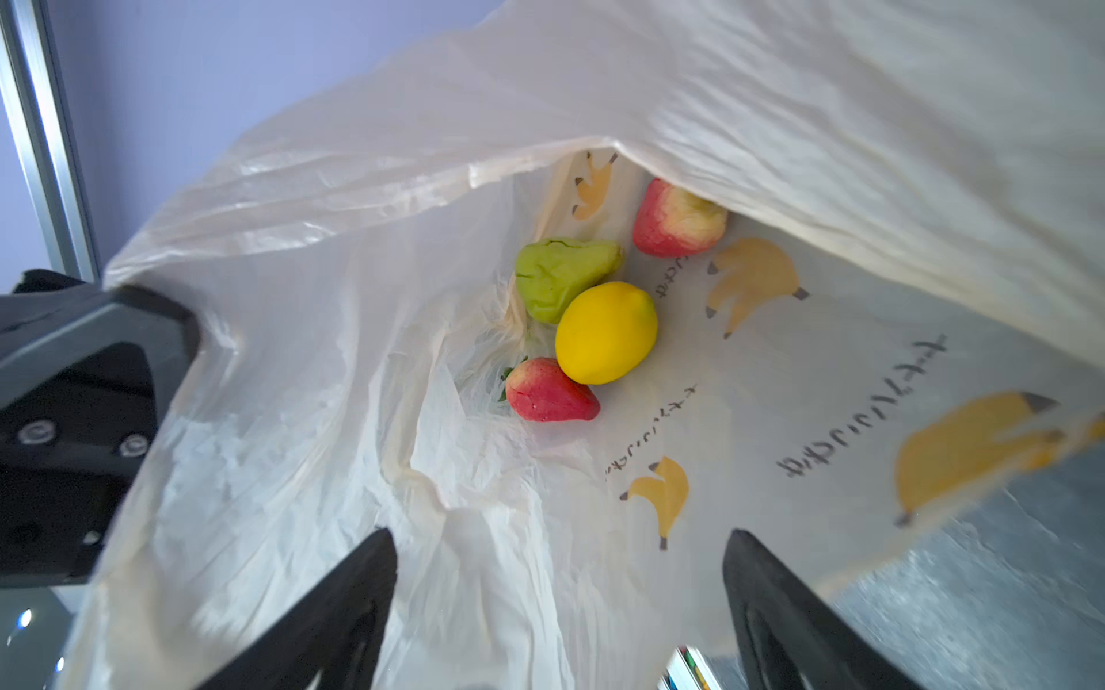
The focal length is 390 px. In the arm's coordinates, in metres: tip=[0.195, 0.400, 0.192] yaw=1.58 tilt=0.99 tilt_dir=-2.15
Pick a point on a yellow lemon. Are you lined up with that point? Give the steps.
Yellow lemon: at (603, 331)
Going straight down, the gripper lands at: (818, 434)
Gap right in the picture ≈ -0.109 m
Gap up in the picture ≈ 0.053 m
Picture right, in the arm's axes = (cos(yaw), sin(yaw)) = (cos(1.58), sin(1.58)) = (-0.009, 1.000)
Picture up, in the arm's axes = (-sin(yaw), cos(yaw)) = (-1.000, -0.009)
Move = gap right × picture right + gap up × picture up = -0.109 × (-0.009, 1.000) + 0.053 × (-1.000, -0.009) = (-0.052, -0.109) m
Target = tip + move = (0.195, 0.400) + (-0.052, -0.109) = (0.143, 0.291) m
Distance to move = √((-0.052)² + (-0.109)²) = 0.121 m
Lined up (within 0.02 m)? 0.121 ≥ 0.02, so no
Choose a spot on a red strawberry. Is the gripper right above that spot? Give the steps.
Red strawberry: at (547, 391)
Going straight down, the gripper lands at: (818, 434)
Gap right in the picture ≈ -0.159 m
Gap up in the picture ≈ 0.011 m
Picture right, in the arm's axes = (cos(yaw), sin(yaw)) = (cos(1.58), sin(1.58)) = (-0.009, 1.000)
Picture up, in the arm's axes = (-sin(yaw), cos(yaw)) = (-1.000, -0.009)
Move = gap right × picture right + gap up × picture up = -0.159 × (-0.009, 1.000) + 0.011 × (-1.000, -0.009) = (-0.010, -0.159) m
Target = tip + move = (0.195, 0.400) + (-0.010, -0.159) = (0.185, 0.241) m
Distance to move = √((-0.010)² + (-0.159)²) = 0.159 m
Lined up (within 0.02 m)? 0.159 ≥ 0.02, so no
